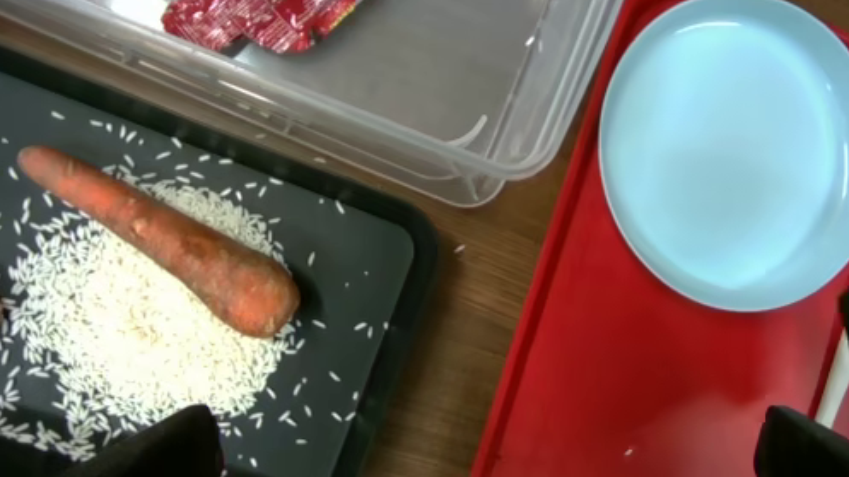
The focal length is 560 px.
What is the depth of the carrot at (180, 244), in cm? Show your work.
Real size: about 14.5 cm
Endpoints: (35, 147), (289, 317)
Size in pixels = sqrt((289 - 35)^2 + (317 - 147)^2) = 306 px
Depth = focal length * real size / size in pixels = 560 * 14.5 / 306 = 26.5 cm
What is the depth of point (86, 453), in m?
0.27
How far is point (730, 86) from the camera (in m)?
0.33
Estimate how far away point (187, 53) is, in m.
0.27
